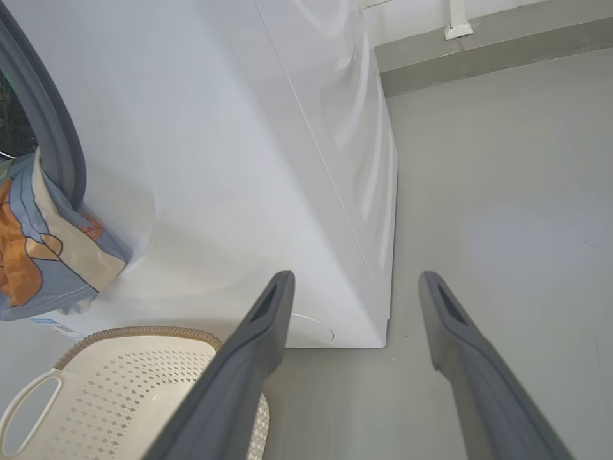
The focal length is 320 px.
The camera is separated from the surface at (x=603, y=62) by 58.4cm.
In this photo, of the surface at (x=382, y=123) and the surface at (x=179, y=289), the more distant one is the surface at (x=382, y=123).
The z-distance from the camera to the surface at (x=606, y=328) is 30.9cm.
The surface at (x=337, y=39) lies at a distance from the surface at (x=606, y=328) of about 43.6cm.
Between the surface at (x=465, y=85) and the surface at (x=337, y=39), the one that lies farther from the camera is the surface at (x=465, y=85).
The camera is separated from the surface at (x=536, y=264) by 38.9cm.
The distance of the surface at (x=536, y=264) from the surface at (x=465, y=85) is about 54.6cm.
